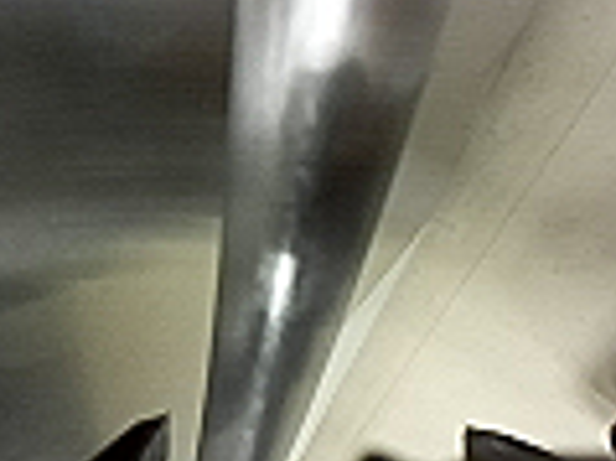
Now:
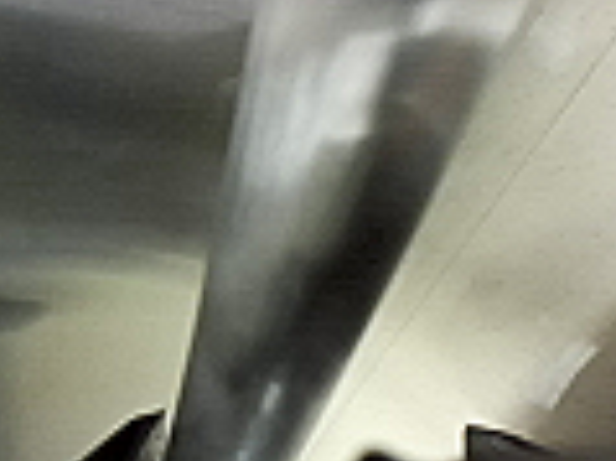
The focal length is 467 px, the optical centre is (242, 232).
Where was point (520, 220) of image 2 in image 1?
[594, 150]
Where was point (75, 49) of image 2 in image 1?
out of view
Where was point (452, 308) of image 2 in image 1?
[522, 251]
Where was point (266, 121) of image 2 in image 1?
moved
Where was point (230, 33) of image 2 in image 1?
out of view
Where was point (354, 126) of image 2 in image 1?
moved
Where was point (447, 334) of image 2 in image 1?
[518, 278]
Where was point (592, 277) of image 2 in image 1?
out of view
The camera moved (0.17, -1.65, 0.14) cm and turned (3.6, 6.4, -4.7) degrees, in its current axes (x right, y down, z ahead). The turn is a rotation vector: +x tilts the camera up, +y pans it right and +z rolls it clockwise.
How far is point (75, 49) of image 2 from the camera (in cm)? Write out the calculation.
Same point in image 1: out of view, so can't triangulate
Depth by eye ≈ 15.5 cm
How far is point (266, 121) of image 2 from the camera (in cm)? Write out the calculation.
Same point in image 1: it moved, so can't triangulate
Depth by eye ≈ 8.9 cm
